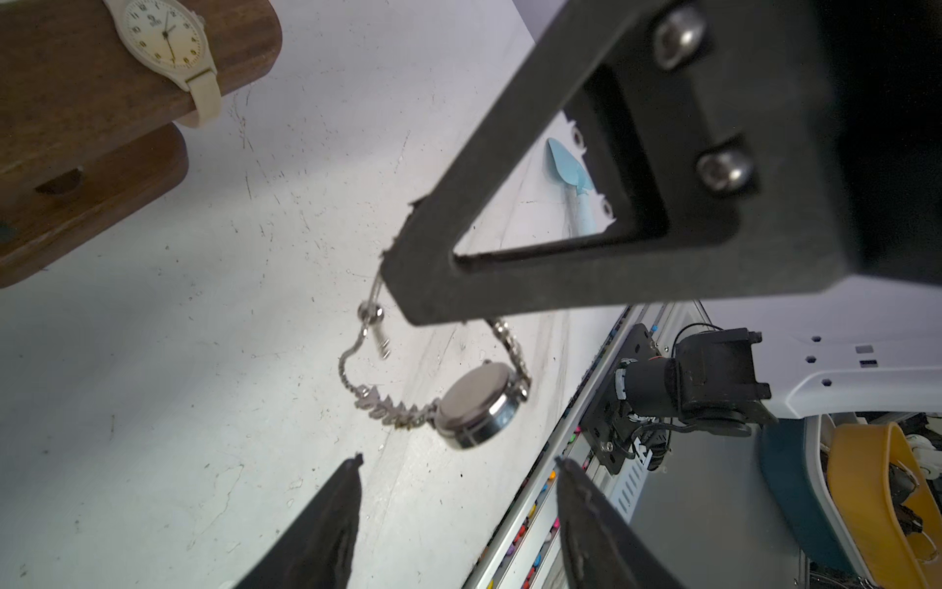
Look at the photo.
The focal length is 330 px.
Are the gripper fingertips closer than 0.4 inches to the silver watch at (x=476, y=408)?
[a] No
[b] Yes
[a] No
